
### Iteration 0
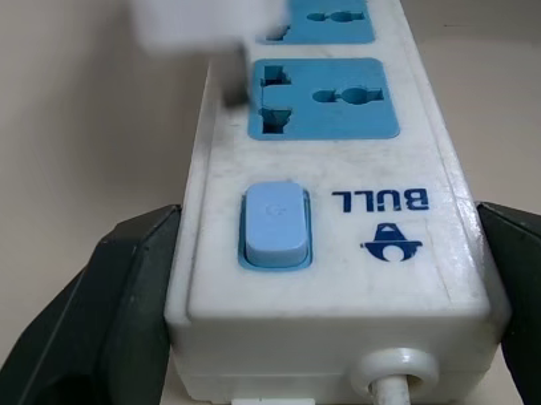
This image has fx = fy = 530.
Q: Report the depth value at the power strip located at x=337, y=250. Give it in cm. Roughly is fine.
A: Around 9 cm.
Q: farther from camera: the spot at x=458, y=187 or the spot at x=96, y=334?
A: The spot at x=458, y=187.

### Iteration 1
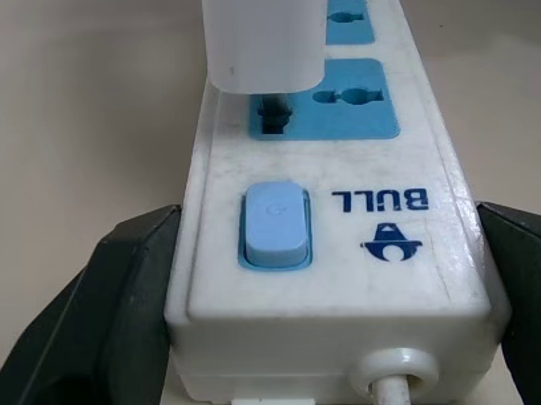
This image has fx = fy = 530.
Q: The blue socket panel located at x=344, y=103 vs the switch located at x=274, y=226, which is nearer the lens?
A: The switch.
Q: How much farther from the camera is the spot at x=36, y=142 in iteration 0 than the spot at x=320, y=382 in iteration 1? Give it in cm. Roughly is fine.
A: 6 cm.
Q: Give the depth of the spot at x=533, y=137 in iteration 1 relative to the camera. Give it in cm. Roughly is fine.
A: Around 16 cm.
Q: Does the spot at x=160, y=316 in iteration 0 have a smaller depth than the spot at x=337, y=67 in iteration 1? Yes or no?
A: Yes.
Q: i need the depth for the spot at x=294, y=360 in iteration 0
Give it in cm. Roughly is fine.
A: Around 9 cm.
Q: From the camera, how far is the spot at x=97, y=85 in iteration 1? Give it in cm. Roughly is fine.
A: Around 17 cm.
